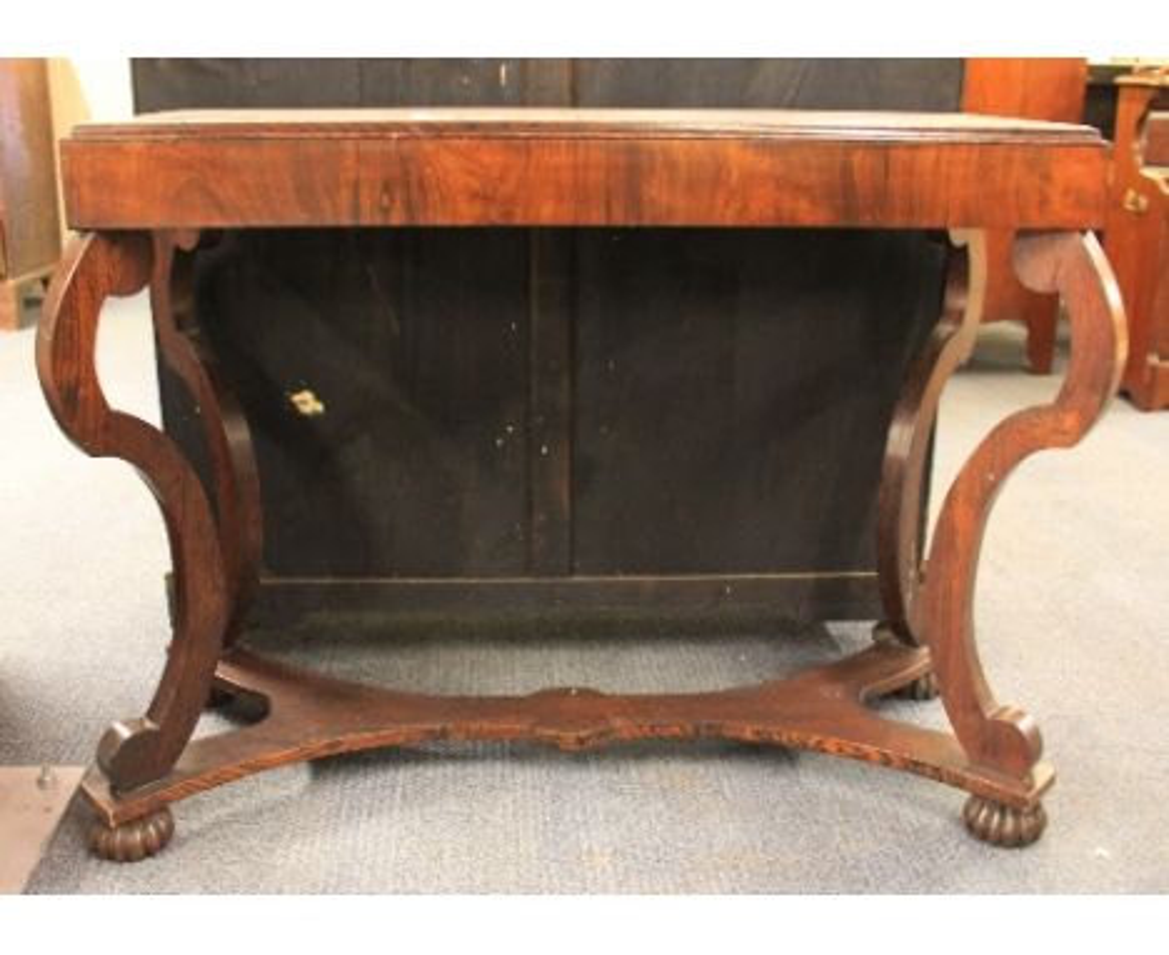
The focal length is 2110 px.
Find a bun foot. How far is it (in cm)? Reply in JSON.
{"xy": [133, 838], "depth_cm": 227.1}
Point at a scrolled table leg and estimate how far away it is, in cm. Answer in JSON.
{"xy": [975, 503], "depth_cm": 225.7}
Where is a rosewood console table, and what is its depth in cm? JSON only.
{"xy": [570, 186], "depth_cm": 208.2}
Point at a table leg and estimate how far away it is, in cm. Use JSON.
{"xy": [173, 488], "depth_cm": 225.7}
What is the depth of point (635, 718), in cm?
243.3
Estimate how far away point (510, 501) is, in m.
2.75
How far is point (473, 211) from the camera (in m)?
2.09
